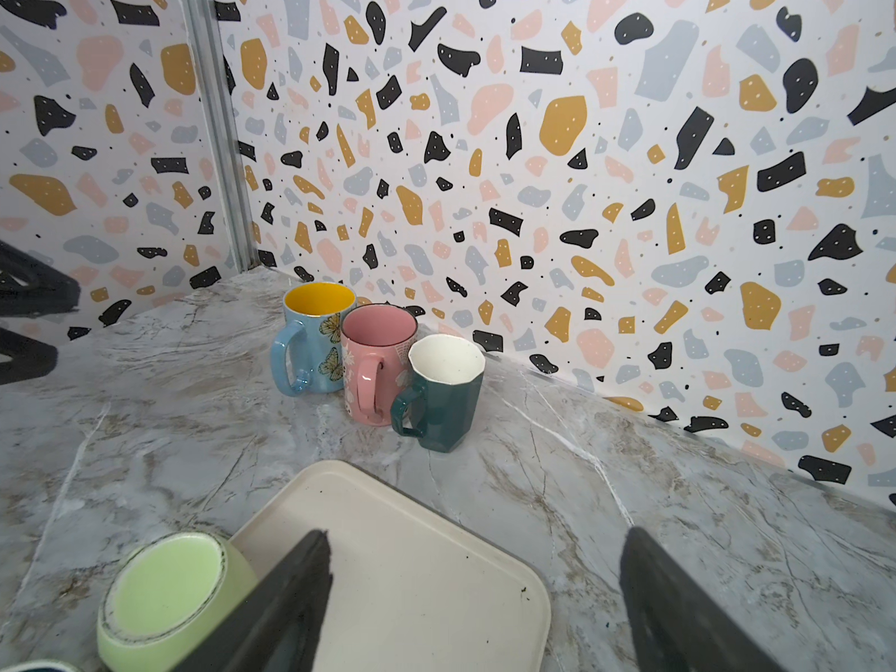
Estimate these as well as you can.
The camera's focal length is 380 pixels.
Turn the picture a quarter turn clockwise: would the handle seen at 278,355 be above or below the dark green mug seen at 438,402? above
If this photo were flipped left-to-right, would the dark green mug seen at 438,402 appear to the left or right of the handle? left
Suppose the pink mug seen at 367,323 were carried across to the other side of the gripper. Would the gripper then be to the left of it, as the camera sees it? yes
